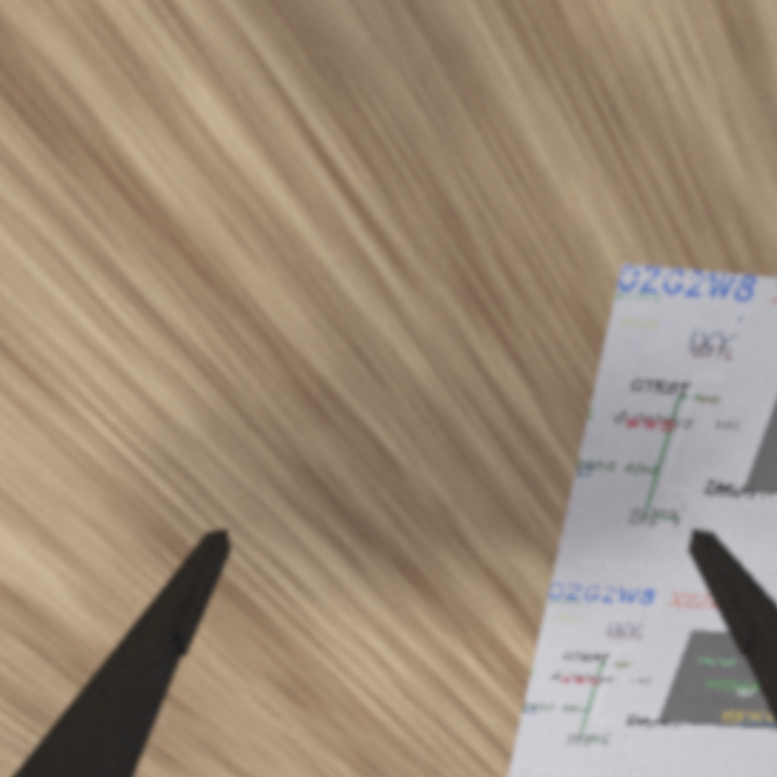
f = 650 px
If I want the jaws centered on pixel (x=547, y=358) vertically in the wrist view, how far up or down do I go?
=> 31 millimeters up
how far sideways is pixel (x=547, y=358) from the tool tip
=> 18 millimeters right
What distance is pixel (x=547, y=358) from the camera at?
=> around 132 millimeters
